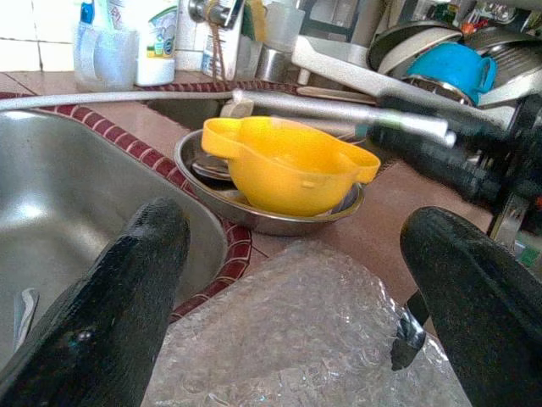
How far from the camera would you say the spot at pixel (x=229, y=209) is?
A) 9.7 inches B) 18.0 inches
A
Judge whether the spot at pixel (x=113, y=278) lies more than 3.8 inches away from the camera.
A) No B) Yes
A
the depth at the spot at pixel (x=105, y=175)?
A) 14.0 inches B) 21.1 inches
A
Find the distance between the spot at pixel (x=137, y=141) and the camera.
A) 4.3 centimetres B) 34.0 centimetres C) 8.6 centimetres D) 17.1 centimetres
B
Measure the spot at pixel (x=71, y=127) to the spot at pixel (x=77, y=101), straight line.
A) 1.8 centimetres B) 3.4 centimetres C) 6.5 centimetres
B
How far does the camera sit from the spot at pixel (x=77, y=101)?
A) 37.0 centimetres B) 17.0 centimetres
A
